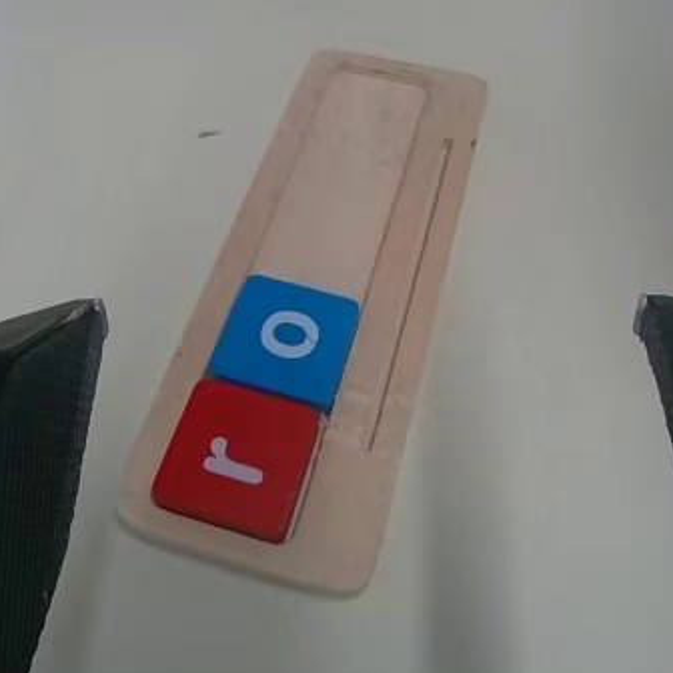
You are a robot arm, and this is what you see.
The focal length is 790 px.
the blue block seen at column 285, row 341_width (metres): 0.028
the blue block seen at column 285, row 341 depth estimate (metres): 0.172
